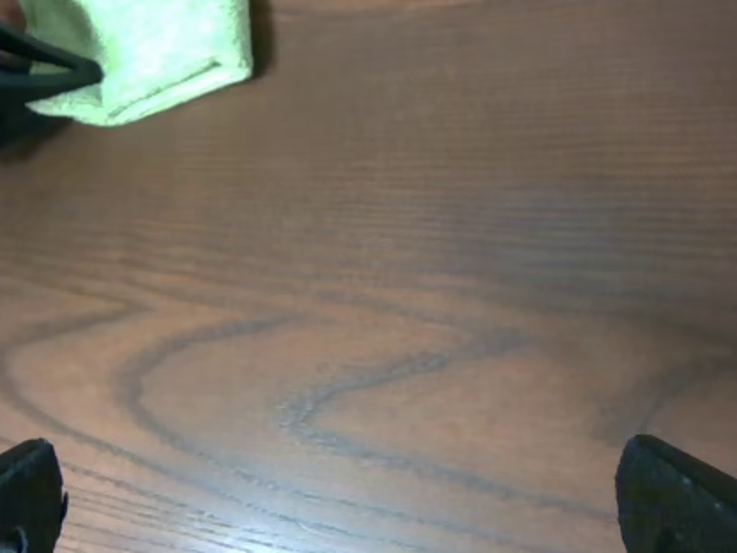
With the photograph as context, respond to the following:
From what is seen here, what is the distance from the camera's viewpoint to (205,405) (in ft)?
0.910

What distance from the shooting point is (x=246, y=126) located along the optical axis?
0.319 m

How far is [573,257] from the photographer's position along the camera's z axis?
0.840 feet

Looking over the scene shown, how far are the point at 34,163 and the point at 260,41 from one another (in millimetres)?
166

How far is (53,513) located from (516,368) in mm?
194

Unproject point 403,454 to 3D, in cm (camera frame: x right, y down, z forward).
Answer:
(1.5, 7.7, 24.9)

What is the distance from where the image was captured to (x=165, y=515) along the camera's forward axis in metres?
0.267

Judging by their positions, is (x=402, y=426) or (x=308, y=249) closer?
(x=402, y=426)

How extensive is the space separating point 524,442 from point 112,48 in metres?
0.312

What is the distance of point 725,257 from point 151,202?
0.283 m

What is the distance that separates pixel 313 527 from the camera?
0.249 m

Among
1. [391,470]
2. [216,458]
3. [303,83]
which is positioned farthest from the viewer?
[303,83]

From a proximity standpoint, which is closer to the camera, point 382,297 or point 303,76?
point 382,297

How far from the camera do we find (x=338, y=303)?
0.276m

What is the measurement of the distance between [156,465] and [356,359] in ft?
0.370

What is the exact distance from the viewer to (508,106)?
11.17 inches

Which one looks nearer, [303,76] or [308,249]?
[308,249]

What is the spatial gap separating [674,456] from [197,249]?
26.0 centimetres

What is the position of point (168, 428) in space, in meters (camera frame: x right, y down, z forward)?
(-0.099, 0.075, 0.279)

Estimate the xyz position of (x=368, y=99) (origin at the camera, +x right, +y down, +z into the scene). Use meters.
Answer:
(-0.001, -0.094, 0.304)

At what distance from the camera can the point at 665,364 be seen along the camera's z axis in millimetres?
235

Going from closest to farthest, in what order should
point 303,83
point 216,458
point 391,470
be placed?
point 391,470 → point 216,458 → point 303,83

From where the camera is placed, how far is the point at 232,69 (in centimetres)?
31.2
